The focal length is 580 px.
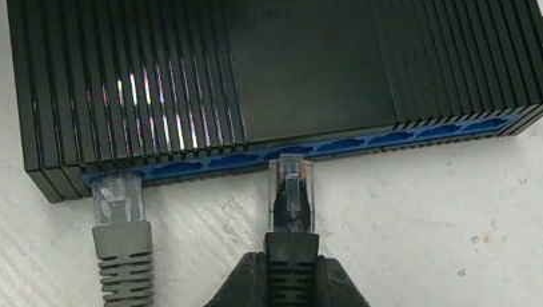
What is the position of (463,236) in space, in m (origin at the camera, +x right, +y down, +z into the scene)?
(0.057, 0.025, 0.167)

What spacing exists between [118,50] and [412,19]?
0.076 metres

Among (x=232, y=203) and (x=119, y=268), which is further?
(x=232, y=203)

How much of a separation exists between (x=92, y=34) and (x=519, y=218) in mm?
130

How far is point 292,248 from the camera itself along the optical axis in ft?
0.460

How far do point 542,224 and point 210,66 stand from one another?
0.110 m

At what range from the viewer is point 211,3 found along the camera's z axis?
150 mm

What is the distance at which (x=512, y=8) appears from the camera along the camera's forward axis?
16.2cm

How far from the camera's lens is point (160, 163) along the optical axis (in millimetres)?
141

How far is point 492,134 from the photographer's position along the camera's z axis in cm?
17.3

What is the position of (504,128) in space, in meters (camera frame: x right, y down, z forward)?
(0.070, -0.007, 0.170)

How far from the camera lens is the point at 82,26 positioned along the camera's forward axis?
14.3 centimetres

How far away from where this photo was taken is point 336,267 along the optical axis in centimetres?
13.3

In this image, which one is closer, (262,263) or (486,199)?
(262,263)

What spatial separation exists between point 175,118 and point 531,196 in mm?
111

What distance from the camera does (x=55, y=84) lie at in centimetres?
13.7

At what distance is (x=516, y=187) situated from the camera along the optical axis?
174 millimetres

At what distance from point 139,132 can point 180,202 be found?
0.030m

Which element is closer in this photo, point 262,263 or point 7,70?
point 262,263

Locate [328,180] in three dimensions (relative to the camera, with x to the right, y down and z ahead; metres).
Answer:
(0.017, 0.008, 0.167)
